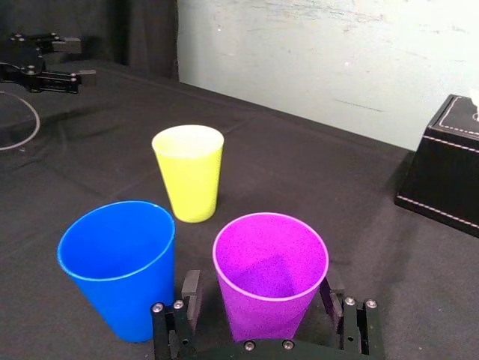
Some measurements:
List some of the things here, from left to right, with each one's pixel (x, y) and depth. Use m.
- blue plastic cup: [120, 256], 0.211 m
- yellow plastic cup: [188, 157], 0.244 m
- black leather box: [441, 184], 0.288 m

